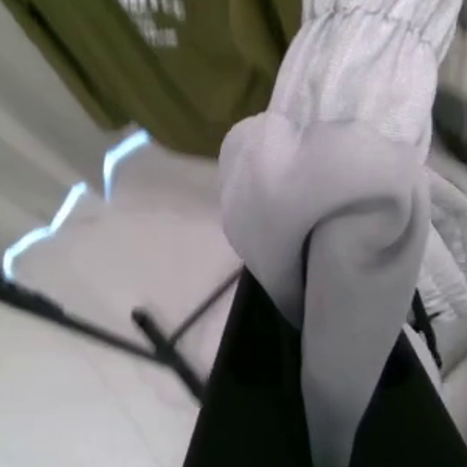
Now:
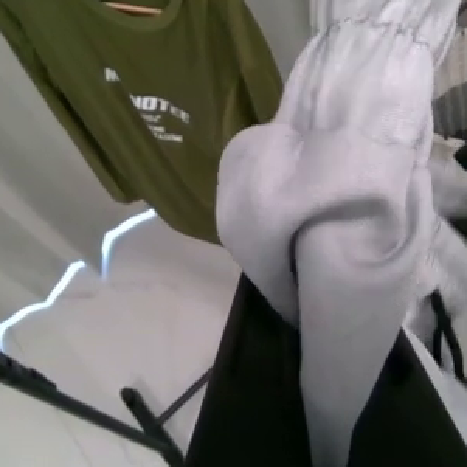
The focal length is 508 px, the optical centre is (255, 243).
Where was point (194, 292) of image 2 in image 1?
[200, 213]
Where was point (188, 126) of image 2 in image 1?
[183, 18]
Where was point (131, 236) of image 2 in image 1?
[132, 156]
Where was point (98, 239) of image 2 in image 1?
[99, 161]
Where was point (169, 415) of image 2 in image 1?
[180, 335]
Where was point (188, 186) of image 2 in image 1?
[184, 94]
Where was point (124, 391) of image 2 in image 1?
[135, 312]
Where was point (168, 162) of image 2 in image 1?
[160, 68]
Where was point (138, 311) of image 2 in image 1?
[144, 233]
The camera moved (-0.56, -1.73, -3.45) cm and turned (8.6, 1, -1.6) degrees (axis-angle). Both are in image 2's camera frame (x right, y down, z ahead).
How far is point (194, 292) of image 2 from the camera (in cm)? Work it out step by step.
Match in image 1: (200, 213)
Lens distortion: small
With the camera's turn undone = (200, 213) rotated by (-8.6, -1, 1.6) degrees = (191, 288)
Parallax in y = 288 - 292 = -4 px, too small to triangulate
Depth ~ 141.1 cm
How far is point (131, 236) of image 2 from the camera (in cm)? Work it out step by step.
Match in image 1: (132, 156)
Lens distortion: small
With the camera's turn undone = (132, 156) rotated by (-8.6, -1, 1.6) degrees = (126, 229)
Parallax in y = 229 - 236 = -7 px, too small to triangulate
Depth ~ 157.6 cm
